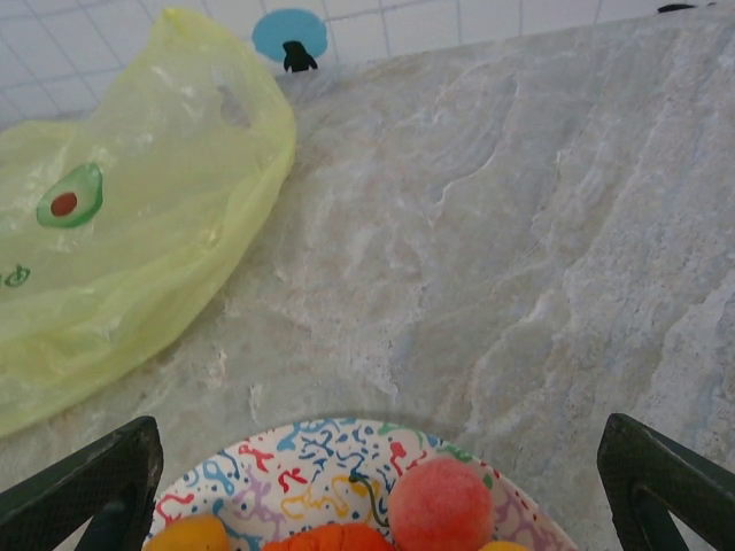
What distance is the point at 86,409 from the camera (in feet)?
0.933

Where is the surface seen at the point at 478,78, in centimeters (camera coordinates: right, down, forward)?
(9.6, -17.8, 40.3)

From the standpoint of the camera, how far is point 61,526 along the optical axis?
0.066 m

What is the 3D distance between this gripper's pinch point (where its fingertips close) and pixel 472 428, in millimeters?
137

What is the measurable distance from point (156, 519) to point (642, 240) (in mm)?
300

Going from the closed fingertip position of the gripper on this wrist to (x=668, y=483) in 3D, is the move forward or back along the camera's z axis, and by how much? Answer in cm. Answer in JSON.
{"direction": "back", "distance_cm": 2.3}

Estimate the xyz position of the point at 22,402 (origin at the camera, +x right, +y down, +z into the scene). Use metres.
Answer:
(-0.207, 0.075, 0.264)

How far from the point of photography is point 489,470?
0.625ft

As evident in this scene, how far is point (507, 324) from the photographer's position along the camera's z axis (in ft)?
0.812

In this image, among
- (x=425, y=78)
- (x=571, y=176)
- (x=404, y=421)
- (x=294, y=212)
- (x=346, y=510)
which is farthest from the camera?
(x=425, y=78)

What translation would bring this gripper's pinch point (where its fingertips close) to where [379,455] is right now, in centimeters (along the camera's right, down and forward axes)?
(0.2, 5.0, 11.7)

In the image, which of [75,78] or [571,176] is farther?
[75,78]

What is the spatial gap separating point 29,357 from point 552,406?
0.285 metres

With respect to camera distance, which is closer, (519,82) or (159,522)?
(159,522)

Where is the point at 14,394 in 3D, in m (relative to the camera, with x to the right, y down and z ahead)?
(-0.209, 0.069, 0.260)

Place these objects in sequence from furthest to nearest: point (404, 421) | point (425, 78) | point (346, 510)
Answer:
point (425, 78), point (404, 421), point (346, 510)

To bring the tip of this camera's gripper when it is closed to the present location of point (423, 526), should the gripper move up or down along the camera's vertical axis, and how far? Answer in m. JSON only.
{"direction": "down", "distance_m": 0.053}

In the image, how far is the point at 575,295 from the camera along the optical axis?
0.247 meters

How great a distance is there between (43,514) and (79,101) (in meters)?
0.718

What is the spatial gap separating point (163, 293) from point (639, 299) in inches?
10.54

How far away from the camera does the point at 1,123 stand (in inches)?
26.50

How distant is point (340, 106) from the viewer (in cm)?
43.3

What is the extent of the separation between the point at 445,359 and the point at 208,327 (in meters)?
0.160

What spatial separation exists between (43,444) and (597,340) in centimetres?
33.1

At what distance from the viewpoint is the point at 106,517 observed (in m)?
0.082

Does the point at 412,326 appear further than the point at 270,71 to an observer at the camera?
No

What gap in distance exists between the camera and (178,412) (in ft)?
0.871
